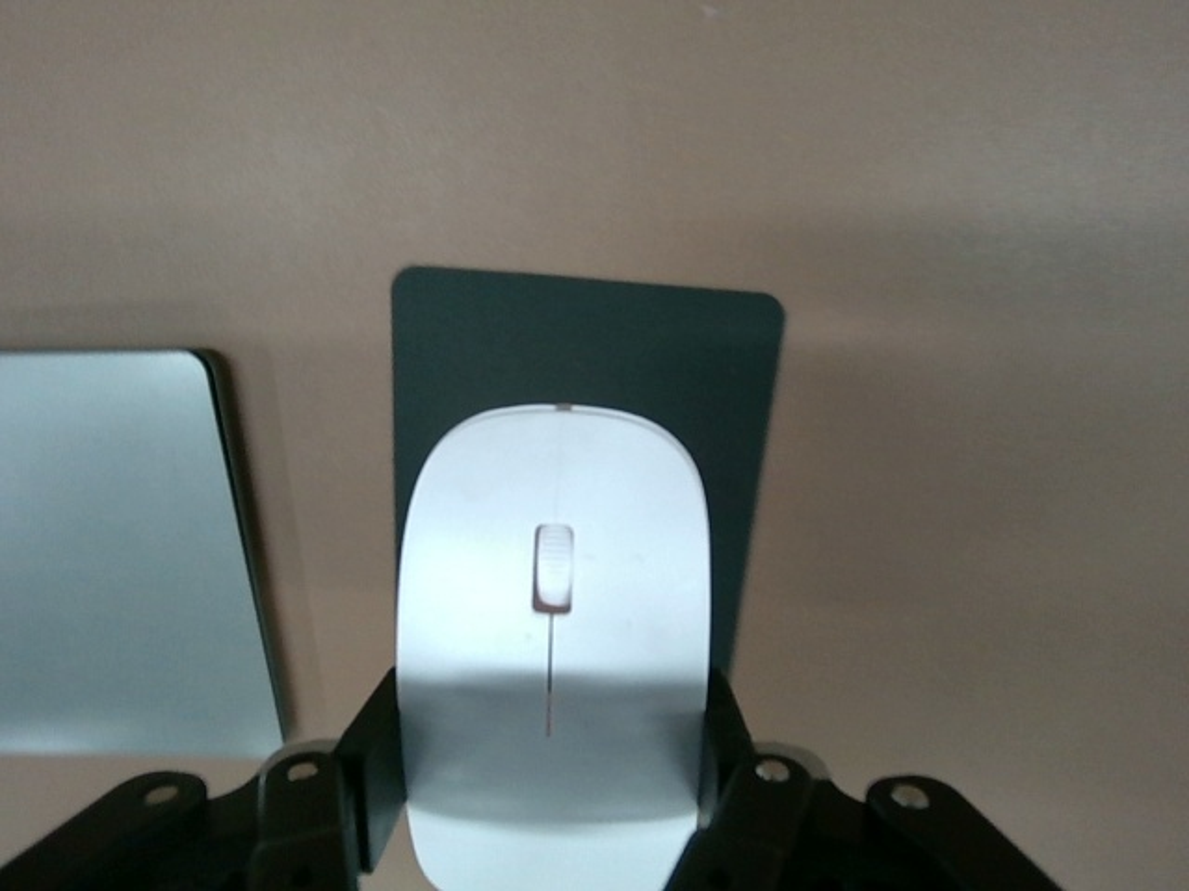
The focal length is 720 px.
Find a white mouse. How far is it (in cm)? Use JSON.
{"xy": [554, 585], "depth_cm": 11.9}
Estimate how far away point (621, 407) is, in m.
0.311
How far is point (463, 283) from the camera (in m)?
0.299
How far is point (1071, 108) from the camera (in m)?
0.268
